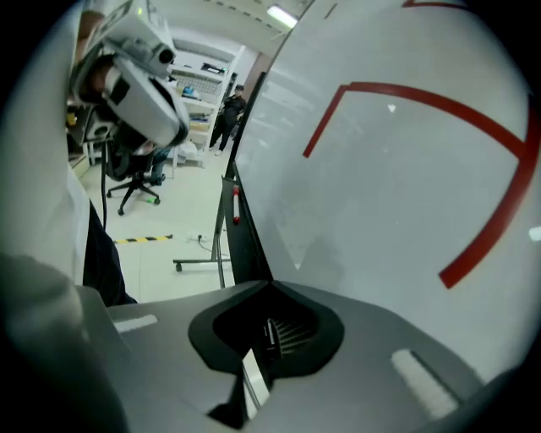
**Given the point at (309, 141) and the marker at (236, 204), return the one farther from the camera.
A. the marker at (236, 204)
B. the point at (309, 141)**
A. the marker at (236, 204)

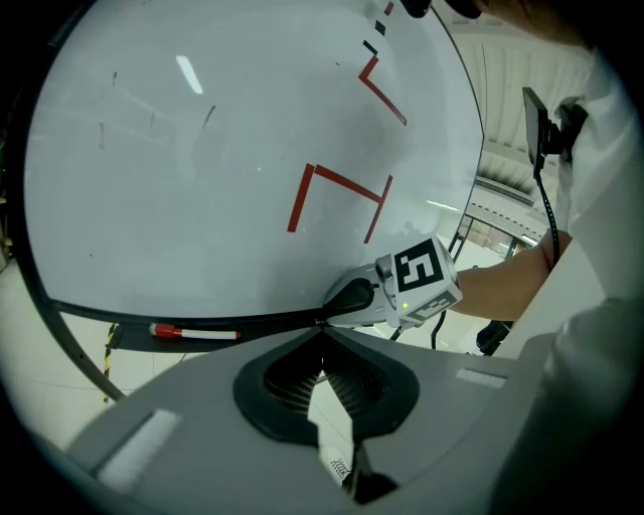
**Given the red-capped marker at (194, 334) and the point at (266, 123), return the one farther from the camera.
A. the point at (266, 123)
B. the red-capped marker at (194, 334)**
B. the red-capped marker at (194, 334)

